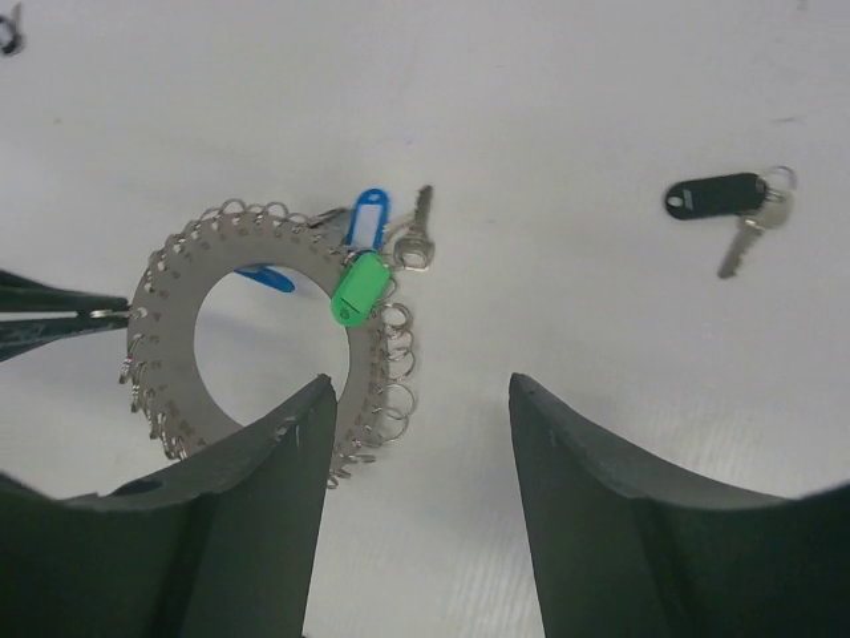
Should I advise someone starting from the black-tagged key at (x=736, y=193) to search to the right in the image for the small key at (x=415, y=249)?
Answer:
no
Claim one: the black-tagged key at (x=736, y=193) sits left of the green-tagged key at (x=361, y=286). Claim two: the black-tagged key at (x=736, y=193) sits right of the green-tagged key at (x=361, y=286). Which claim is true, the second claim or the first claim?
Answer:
the second claim
